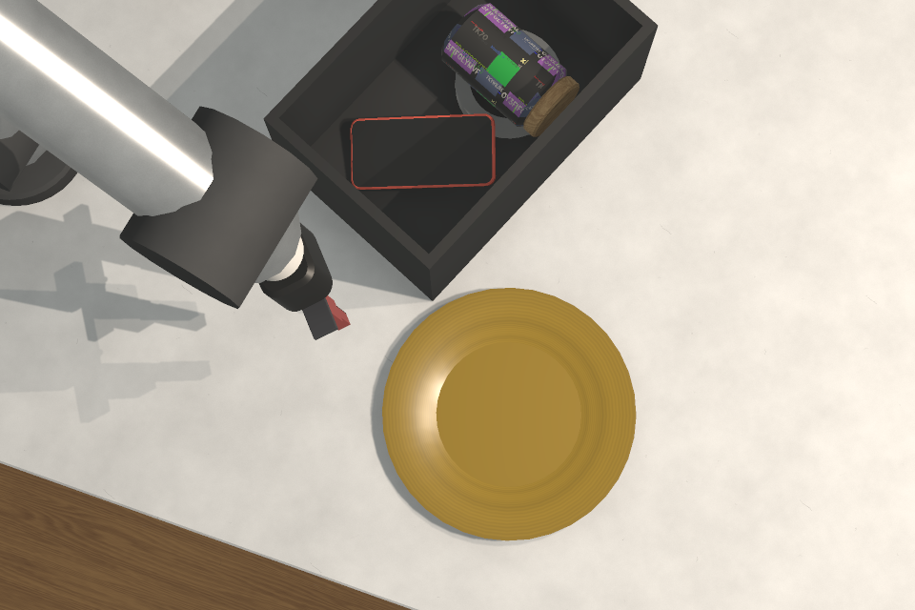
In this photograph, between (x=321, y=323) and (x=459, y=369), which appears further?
(x=459, y=369)

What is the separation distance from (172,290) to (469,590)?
403 millimetres

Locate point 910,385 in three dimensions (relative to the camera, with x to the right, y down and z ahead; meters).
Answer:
(0.432, 0.077, 1.804)

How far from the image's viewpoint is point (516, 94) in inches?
69.10

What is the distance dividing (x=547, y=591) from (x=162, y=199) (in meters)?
0.618

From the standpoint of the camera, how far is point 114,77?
132.1 cm

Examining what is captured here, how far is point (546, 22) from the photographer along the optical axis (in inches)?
73.25

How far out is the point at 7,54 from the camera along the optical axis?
1272mm

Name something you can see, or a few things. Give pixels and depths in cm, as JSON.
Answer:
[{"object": "jar", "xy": [508, 69], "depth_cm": 175.4}]

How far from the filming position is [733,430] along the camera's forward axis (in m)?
1.798

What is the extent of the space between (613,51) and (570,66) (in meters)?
0.056

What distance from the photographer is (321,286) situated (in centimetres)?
154.2

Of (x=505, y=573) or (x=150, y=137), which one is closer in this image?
(x=150, y=137)

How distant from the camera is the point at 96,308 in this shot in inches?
71.60

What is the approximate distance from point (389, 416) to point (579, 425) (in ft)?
0.590

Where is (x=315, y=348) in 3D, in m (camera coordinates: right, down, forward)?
(-0.136, 0.041, 1.812)

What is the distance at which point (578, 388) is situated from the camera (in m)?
1.800

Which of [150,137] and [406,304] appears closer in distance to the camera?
[150,137]
